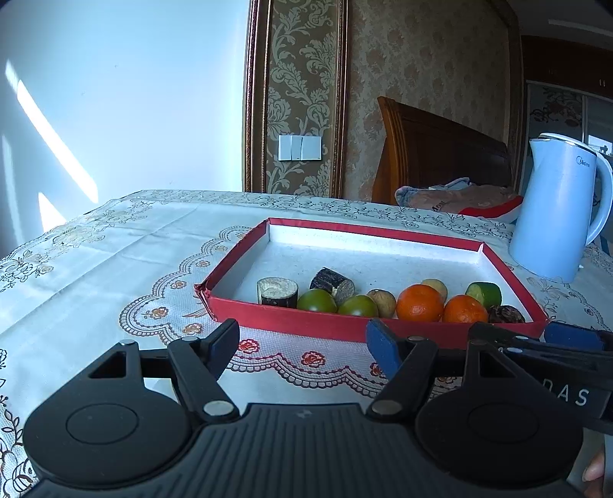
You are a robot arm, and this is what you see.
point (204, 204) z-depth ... 57 centimetres
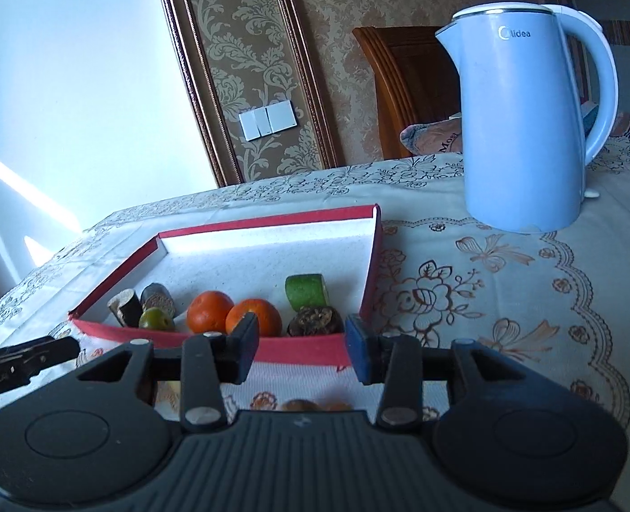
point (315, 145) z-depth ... 109 centimetres
